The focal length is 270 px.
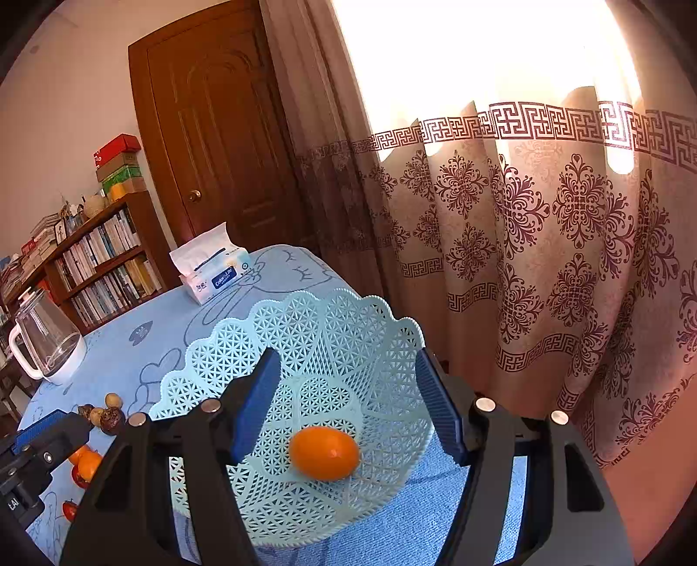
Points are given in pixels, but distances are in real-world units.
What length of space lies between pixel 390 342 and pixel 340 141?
917 mm

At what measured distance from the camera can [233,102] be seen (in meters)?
1.064

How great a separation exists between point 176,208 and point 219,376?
4.426 ft

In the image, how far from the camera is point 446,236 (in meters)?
0.546

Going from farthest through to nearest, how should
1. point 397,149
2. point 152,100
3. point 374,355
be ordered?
1. point 152,100
2. point 397,149
3. point 374,355

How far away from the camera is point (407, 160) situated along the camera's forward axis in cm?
66.2

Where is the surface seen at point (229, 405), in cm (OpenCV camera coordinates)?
(-3.8, 4.0, 7.6)

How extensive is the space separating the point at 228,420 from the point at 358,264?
3.601 ft

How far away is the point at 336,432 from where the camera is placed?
5.71 inches

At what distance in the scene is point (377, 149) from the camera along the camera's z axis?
66.8 centimetres

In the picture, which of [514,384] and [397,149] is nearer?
[514,384]

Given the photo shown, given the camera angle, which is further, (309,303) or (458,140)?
(458,140)

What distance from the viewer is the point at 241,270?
0.463 meters

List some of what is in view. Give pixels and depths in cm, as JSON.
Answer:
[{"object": "patterned curtain", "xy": [544, 243], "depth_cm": 29.7}, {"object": "basket", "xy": [348, 330], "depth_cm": 23.4}]

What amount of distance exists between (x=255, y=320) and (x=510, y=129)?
370 millimetres

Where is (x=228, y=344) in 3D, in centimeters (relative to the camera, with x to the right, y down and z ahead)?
(-11.5, 5.7, 23.9)

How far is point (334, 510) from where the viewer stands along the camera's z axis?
0.346 feet

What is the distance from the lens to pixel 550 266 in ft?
1.048
